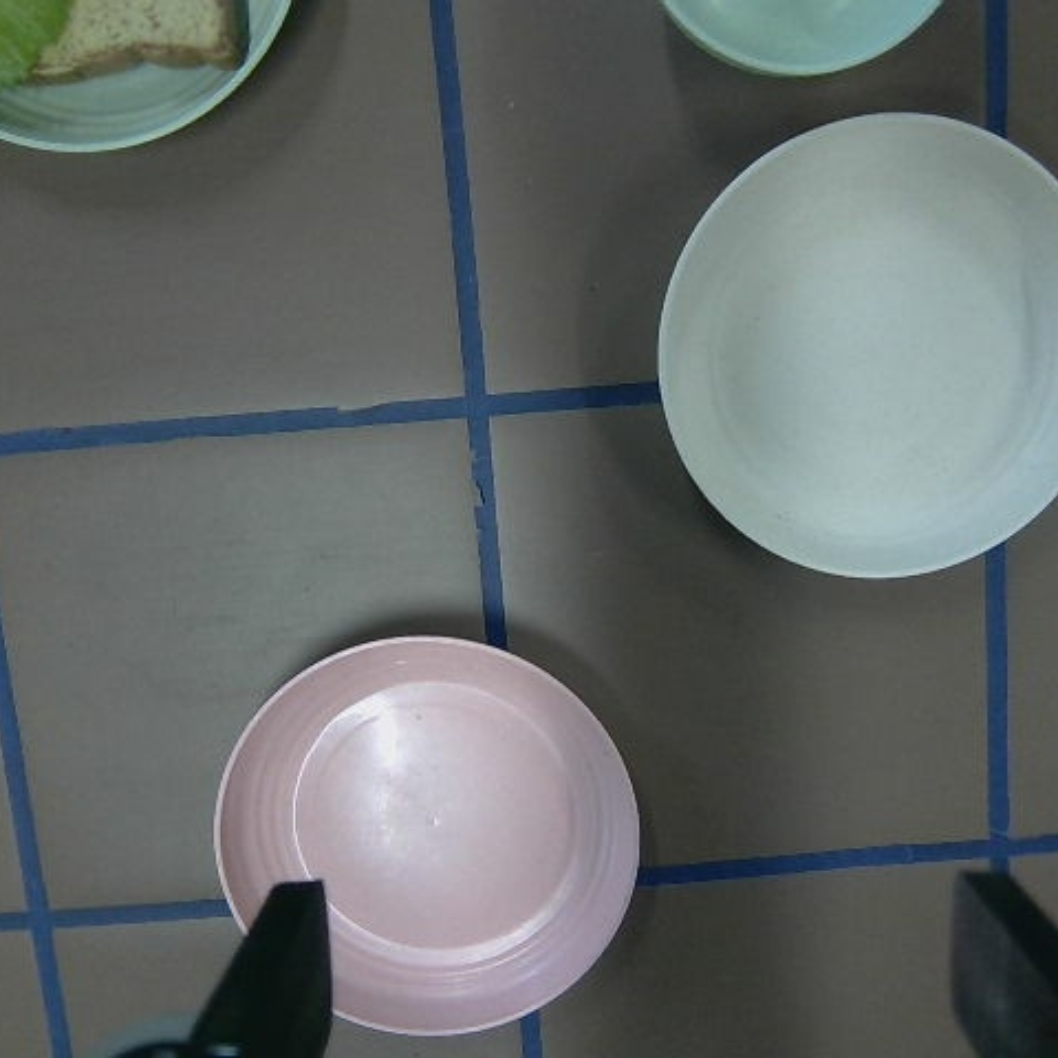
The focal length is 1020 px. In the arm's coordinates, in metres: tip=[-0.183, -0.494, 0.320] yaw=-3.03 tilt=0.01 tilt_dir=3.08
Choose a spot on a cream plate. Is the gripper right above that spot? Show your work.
Cream plate: at (887, 344)
Going straight down, the gripper lands at: (579, 572)
Error right in the picture ≈ 0.143 m
Error up in the picture ≈ 0.105 m
Picture right, in the arm's axes = (cos(yaw), sin(yaw)) = (cos(-3.03), sin(-3.03)) = (-0.994, -0.111)
Picture up, in the arm's axes = (-sin(yaw), cos(yaw)) = (0.111, -0.994)
Move = error right * picture right + error up * picture up = 0.143 * (-0.994, -0.111) + 0.105 * (0.111, -0.994) = (-0.130, -0.120) m
Goal = tip + move = (-0.183, -0.494) + (-0.130, -0.120) = (-0.313, -0.614) m
Length of the move = sqrt((-0.130)^2 + (-0.120)^2) = 0.177 m
Lined up (within 0.02 m)? 0.177 >= 0.02, so no
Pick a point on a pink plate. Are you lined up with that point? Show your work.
Pink plate: at (426, 829)
Going straight down, the gripper lands at: (579, 572)
Error right in the picture ≈ -0.078 m
Error up in the picture ≈ -0.130 m
Picture right, in the arm's axes = (cos(yaw), sin(yaw)) = (cos(-3.03), sin(-3.03)) = (-0.994, -0.111)
Picture up, in the arm's axes = (-sin(yaw), cos(yaw)) = (0.111, -0.994)
Move = error right * picture right + error up * picture up = -0.078 * (-0.994, -0.111) + (-0.130) * (0.111, -0.994) = (0.063, 0.138) m
Goal = tip + move = (-0.183, -0.494) + (0.063, 0.138) = (-0.120, -0.356) m
Length of the move = sqrt(0.063^2 + 0.138^2) = 0.152 m
Lined up (within 0.02 m)? 0.152 >= 0.02, so no
